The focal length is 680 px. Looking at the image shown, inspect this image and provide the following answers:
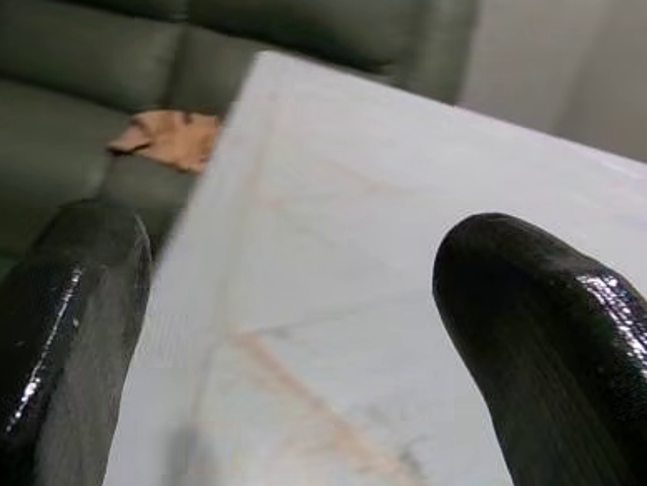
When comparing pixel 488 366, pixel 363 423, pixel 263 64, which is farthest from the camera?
pixel 263 64

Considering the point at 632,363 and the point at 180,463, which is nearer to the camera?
the point at 632,363

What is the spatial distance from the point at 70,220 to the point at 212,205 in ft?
1.162

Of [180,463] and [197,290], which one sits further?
[197,290]

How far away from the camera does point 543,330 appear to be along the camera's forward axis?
0.079 meters

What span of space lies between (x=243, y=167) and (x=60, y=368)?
45.3 cm

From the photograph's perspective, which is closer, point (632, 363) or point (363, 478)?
point (632, 363)

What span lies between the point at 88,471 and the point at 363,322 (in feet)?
0.976

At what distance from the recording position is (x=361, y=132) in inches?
28.12

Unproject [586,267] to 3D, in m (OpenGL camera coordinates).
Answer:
(0.030, -0.003, -0.081)

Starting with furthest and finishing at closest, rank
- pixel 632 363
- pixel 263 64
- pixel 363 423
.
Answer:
pixel 263 64
pixel 363 423
pixel 632 363

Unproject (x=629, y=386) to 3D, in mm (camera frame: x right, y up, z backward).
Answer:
(28, -13, -68)

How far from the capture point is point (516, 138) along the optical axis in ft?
2.829

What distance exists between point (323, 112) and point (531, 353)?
2.211 ft

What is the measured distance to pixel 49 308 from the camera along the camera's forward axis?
0.066m

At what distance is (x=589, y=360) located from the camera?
72 millimetres

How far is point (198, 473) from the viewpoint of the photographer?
24.3 cm

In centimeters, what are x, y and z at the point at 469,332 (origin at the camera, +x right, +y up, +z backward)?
(2.0, -1.2, -10.0)

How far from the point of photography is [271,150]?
1.839 feet

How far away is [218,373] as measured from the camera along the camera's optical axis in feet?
0.965

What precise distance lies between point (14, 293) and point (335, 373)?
0.855 feet

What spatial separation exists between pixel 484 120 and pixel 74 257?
33.51 inches

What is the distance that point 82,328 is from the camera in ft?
0.219
